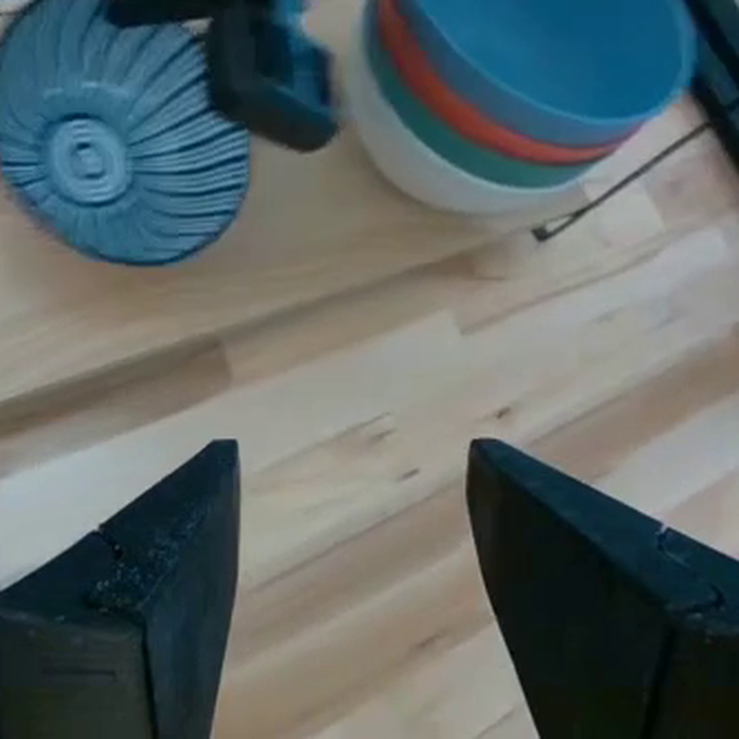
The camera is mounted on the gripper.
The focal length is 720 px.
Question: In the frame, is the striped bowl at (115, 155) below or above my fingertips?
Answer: above

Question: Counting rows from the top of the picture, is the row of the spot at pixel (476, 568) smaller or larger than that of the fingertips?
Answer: larger

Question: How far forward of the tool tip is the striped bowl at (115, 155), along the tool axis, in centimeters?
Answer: 25.7 centimeters

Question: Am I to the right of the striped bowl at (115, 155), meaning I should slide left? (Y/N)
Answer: Y

